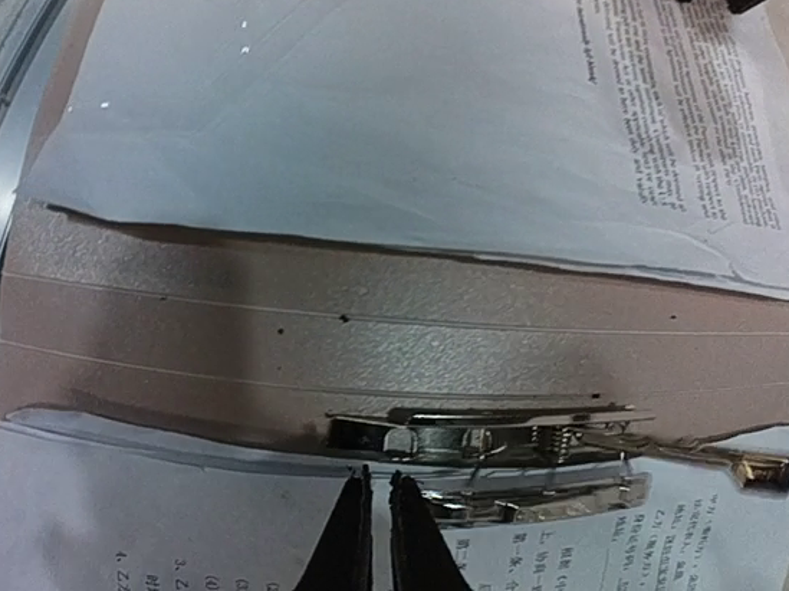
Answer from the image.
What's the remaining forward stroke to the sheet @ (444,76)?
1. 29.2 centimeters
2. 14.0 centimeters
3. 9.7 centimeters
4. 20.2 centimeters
3
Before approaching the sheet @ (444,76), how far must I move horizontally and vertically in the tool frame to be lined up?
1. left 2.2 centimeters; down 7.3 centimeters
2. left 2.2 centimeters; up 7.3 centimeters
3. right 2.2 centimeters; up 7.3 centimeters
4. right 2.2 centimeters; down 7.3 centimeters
3
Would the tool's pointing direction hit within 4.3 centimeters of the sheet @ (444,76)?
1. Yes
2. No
2
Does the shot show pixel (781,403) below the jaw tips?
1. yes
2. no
2
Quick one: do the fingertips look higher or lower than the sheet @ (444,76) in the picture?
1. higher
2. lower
2
